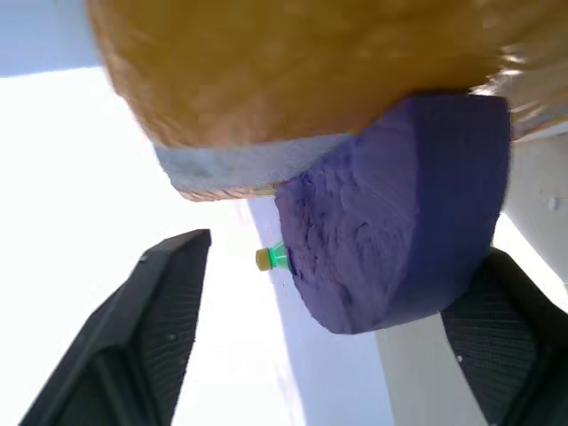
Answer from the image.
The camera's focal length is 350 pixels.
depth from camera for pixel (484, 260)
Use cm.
7.2 cm
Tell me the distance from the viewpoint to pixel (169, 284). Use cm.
7.2 cm
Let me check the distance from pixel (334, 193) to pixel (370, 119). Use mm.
21 mm
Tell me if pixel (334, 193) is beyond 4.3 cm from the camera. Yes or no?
Yes
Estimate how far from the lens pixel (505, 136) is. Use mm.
61 mm
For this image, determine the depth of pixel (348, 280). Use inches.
3.2 in
